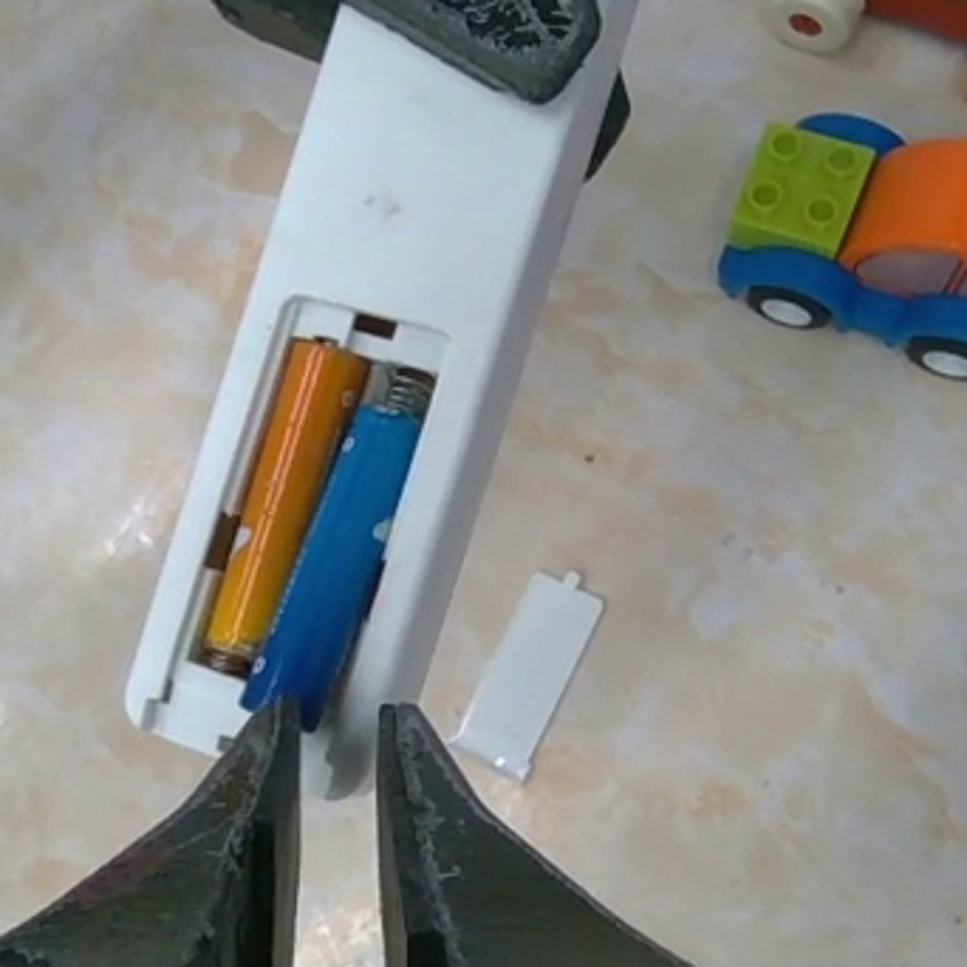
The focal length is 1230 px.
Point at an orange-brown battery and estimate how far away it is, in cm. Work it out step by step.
Position in the image: (281, 484)
Opposite edges: (216, 656), (334, 347)
Span in the image = √((334 − 216)² + (656 − 347)²) = 331 px
True span ≈ 4.3 cm
Distance from the camera = focal length × true span / span in the image = 1230 × 4.3 / 331 = 16.0 cm
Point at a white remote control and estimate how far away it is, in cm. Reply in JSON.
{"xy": [450, 216], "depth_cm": 15.5}
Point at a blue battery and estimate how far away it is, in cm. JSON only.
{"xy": [343, 541], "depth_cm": 15.5}
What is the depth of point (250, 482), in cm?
16.3
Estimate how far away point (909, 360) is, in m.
0.367
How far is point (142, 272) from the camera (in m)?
0.432
